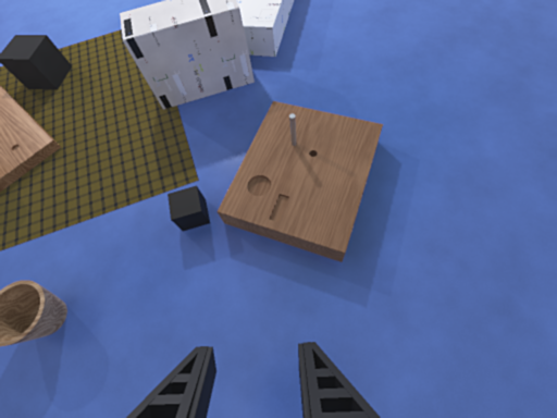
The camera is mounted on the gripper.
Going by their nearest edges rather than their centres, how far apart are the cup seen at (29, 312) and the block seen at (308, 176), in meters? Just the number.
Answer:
0.154
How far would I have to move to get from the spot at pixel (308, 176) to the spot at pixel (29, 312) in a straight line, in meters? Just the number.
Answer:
0.282
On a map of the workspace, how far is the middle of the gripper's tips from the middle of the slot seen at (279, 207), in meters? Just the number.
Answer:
0.120
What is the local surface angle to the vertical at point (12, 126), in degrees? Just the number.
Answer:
90
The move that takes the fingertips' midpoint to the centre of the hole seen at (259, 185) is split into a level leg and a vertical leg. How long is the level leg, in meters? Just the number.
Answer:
0.147
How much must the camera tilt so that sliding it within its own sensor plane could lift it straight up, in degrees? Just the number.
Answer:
63
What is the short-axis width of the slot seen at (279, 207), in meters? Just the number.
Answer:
0.010
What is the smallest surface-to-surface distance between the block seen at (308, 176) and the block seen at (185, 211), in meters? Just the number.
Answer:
0.014
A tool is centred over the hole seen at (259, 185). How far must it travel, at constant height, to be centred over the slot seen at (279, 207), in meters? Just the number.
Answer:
0.031
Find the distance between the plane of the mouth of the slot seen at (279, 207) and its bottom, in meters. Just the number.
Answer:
0.003
